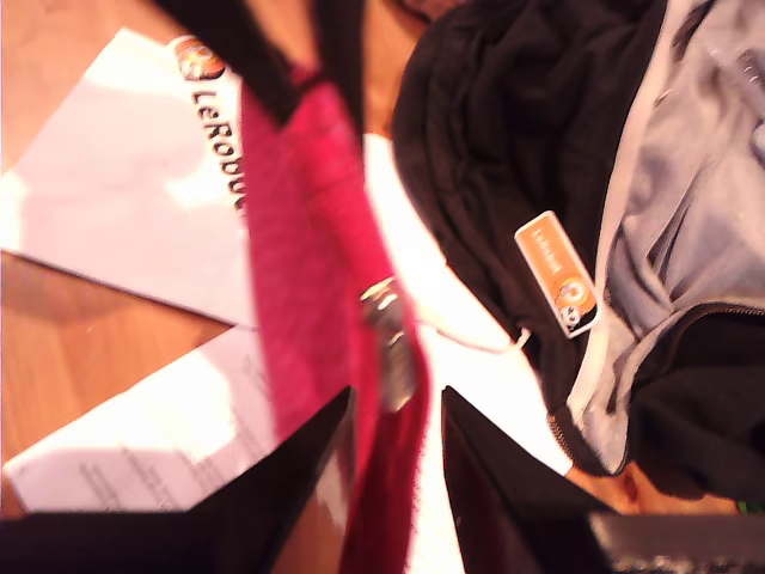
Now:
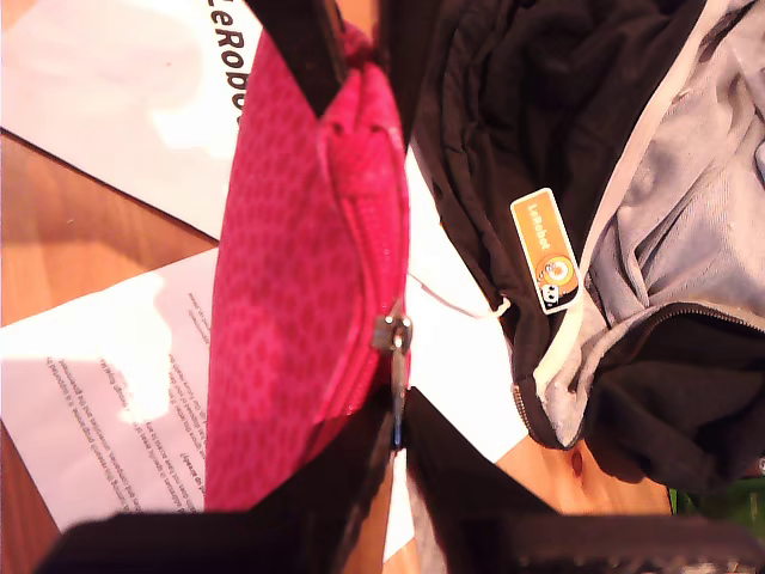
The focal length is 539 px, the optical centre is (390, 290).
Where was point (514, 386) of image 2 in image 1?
[550, 418]
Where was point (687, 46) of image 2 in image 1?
[658, 49]
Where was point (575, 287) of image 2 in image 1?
[594, 305]
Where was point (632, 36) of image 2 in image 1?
[602, 51]
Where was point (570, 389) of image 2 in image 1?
[609, 411]
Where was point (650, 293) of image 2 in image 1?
[673, 298]
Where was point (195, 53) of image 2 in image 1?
[188, 148]
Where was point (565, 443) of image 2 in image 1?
[613, 469]
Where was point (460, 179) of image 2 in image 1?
[458, 219]
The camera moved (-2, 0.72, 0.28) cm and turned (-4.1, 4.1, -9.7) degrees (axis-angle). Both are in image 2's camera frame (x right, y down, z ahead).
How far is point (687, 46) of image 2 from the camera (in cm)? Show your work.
Match in image 1: (658, 49)
Lens distortion: small
Without the rotation = (658, 49) rotated by (4.1, -4.1, 9.7) degrees = (658, 57)
Shift in x = 658 - 687 = -29 px
Pixels from centre = 658 - 390 = 268 px
Depth = (focal length × move right - pixels from centre × move ahead) / shift = (539 × (-2) - 268 × 0.28) / (-29) = (-1078 - 75.04) / (-29) = -1153.04 / (-29) = 39.8 cm
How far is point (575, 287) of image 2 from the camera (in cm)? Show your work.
Match in image 1: (594, 305)
Lens distortion: small
Without the rotation = (594, 305) rotated by (4.1, -4.1, 9.7) degrees = (549, 297)
Shift in x = 549 - 575 = -26 px
Pixels from centre = 549 - 390 = 159 px
Depth = (focal length × move right - pixels from centre × move ahead) / shift = (539 × (-2) - 159 × 0.28) / (-26) = (-1078 - 44.52) / (-26) = -1122.52 / (-26) = 43.2 cm
